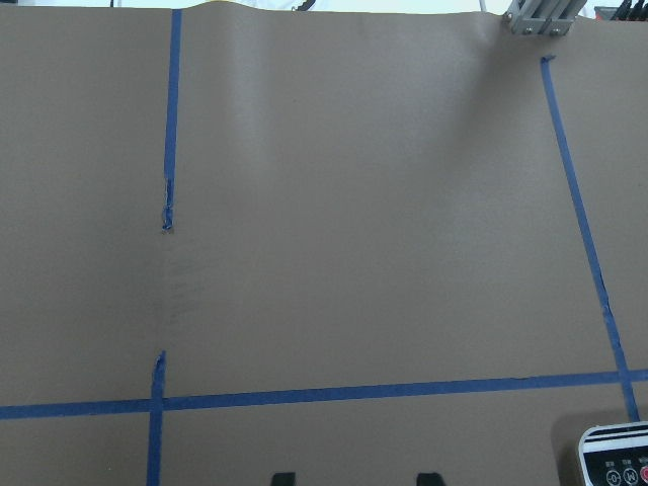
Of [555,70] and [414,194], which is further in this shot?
[555,70]

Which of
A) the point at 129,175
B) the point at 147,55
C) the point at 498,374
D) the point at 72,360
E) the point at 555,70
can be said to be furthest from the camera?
the point at 555,70

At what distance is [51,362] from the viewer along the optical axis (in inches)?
14.72

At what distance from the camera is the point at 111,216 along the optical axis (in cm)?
41.8

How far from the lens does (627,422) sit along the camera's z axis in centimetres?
40.1

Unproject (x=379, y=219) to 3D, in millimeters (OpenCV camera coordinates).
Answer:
(51, -25, 441)

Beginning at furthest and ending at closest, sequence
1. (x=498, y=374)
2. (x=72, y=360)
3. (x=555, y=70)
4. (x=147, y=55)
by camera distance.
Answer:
(x=555, y=70) > (x=147, y=55) > (x=498, y=374) > (x=72, y=360)

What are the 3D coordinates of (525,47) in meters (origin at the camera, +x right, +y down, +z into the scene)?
(0.224, -0.222, 0.524)

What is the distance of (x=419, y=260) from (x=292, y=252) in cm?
11.7

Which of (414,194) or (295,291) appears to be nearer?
(295,291)

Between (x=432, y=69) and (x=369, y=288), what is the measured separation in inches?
9.95

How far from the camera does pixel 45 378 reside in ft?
1.21

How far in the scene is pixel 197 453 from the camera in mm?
363

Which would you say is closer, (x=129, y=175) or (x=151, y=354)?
(x=151, y=354)

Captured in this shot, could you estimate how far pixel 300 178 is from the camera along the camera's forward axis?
447 mm

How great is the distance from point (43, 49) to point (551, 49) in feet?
1.77

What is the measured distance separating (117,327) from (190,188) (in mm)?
137

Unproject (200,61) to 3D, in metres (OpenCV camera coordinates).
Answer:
(-0.125, -0.188, 0.478)

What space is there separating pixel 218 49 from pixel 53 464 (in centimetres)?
40.1

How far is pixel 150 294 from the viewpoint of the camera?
0.40 meters

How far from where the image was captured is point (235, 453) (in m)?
0.36

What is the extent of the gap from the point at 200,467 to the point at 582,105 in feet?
1.68

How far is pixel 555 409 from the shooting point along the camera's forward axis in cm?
39.9
